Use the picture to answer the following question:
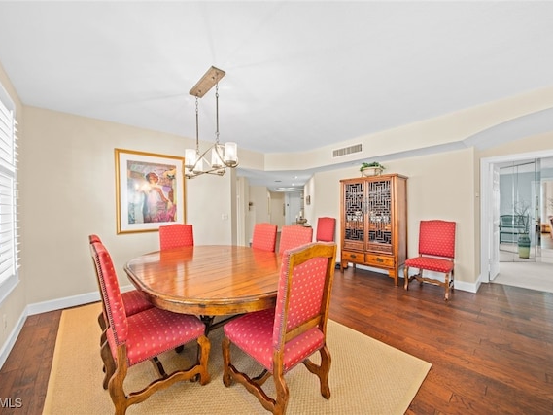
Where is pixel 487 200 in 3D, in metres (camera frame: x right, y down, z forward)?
(3.22, -0.11, 3.80)

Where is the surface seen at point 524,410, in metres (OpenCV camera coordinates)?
(1.52, 1.25, 1.54)

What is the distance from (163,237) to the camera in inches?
119

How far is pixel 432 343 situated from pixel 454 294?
1622 millimetres

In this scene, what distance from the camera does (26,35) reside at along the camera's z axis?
163 cm

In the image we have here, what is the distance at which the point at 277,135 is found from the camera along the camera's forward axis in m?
4.02

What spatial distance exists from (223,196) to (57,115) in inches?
100

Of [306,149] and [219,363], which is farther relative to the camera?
[306,149]

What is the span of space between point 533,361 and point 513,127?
8.56 ft

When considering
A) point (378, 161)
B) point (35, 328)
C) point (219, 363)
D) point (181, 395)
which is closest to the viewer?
point (181, 395)

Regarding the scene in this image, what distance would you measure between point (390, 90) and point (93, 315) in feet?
13.7

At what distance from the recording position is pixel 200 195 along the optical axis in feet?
13.7

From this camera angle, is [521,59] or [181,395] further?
[521,59]

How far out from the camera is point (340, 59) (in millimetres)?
2040

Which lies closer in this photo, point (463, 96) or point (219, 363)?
point (219, 363)

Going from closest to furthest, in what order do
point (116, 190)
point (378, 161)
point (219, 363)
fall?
point (219, 363), point (116, 190), point (378, 161)

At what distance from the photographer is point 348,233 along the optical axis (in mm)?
4504

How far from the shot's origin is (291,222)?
11590mm

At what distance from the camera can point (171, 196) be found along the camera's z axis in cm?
378

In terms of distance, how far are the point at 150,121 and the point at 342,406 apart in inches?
148

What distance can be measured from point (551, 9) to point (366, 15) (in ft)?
3.84

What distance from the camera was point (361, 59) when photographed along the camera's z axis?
80.6 inches

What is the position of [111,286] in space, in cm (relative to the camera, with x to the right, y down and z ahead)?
(-89, 42, 124)
